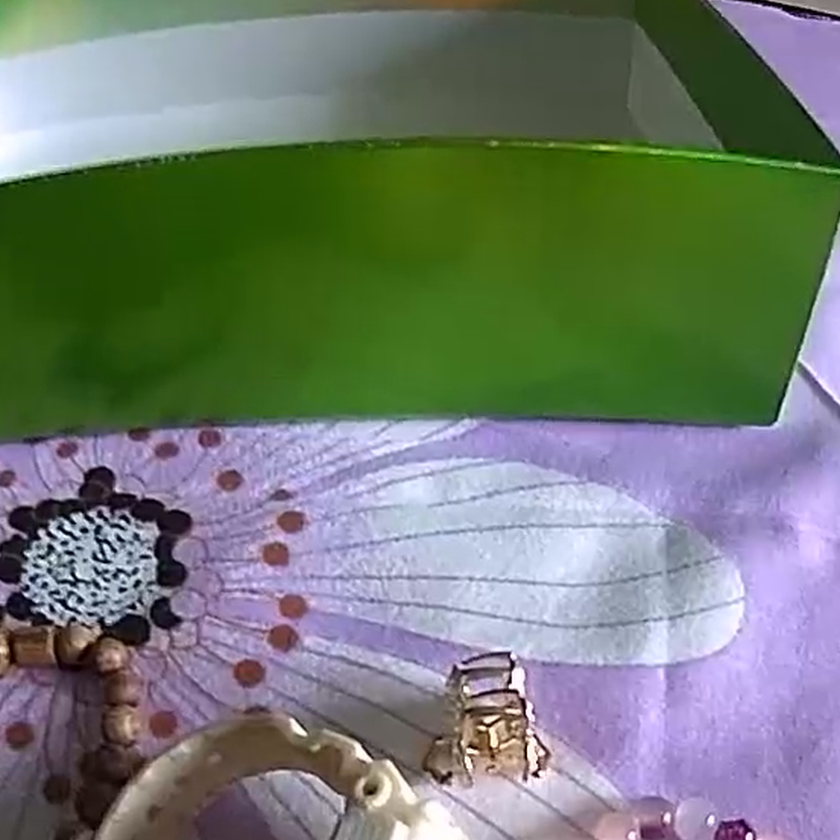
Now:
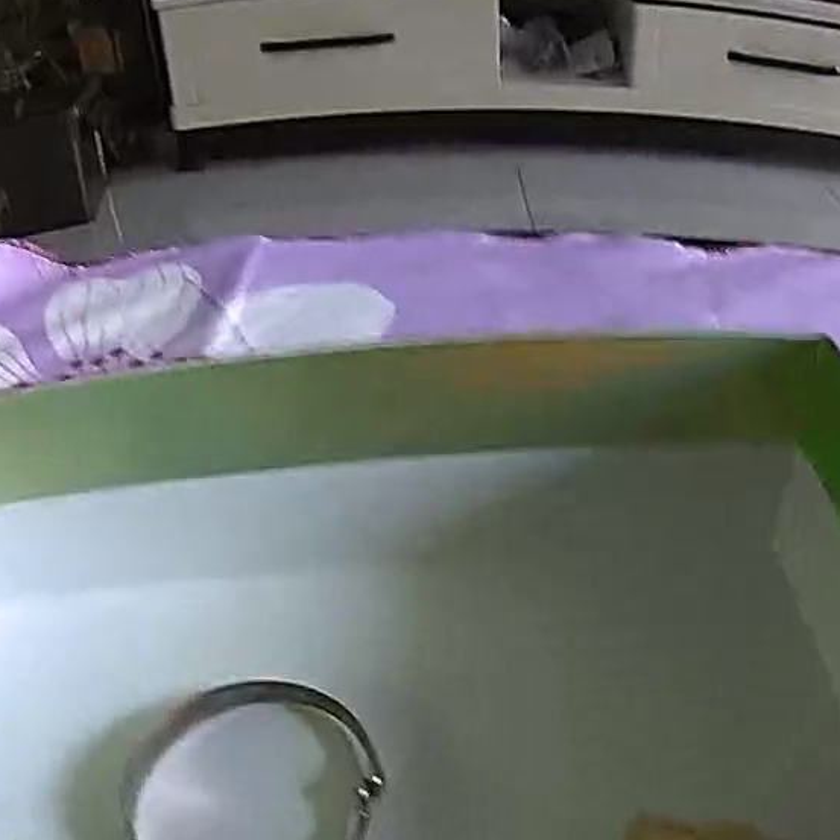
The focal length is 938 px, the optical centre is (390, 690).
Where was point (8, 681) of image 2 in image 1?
[64, 154]
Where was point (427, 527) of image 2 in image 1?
[368, 63]
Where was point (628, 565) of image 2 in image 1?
[514, 100]
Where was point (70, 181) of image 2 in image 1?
hidden
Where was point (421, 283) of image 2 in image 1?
out of view
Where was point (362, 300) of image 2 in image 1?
out of view
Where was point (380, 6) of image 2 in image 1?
out of view
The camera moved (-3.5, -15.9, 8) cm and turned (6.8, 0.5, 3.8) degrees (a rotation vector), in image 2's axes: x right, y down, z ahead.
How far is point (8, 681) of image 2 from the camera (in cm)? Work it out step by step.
In image 1: (64, 154)
Lens distortion: too large to triangulate
Estimated depth: about 24.4 cm
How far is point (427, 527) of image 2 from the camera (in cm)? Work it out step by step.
In image 1: (368, 63)
Lens distortion: too large to triangulate
Estimated depth: about 24.9 cm
